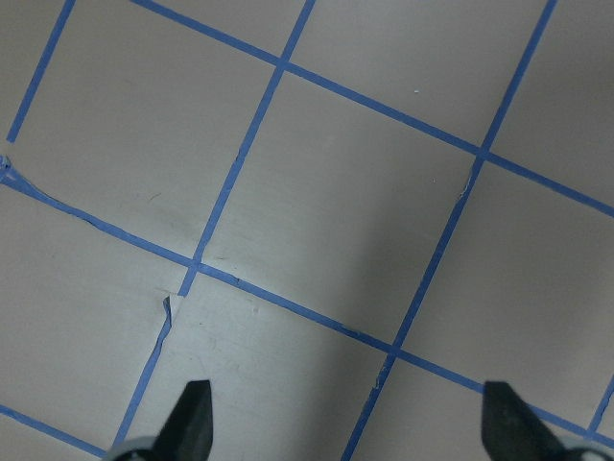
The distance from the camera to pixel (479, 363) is 49.7 centimeters.
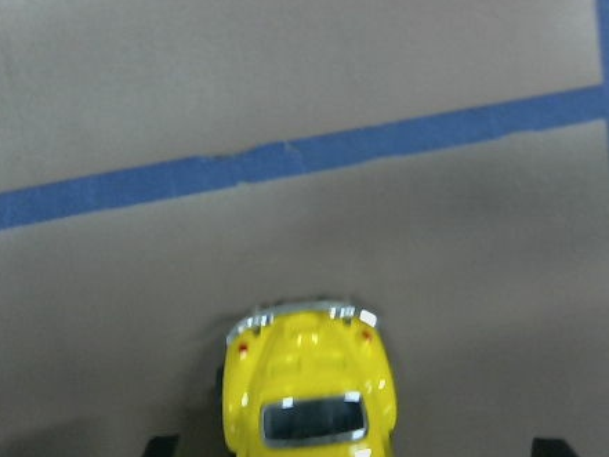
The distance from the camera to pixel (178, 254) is 17.9 centimeters.
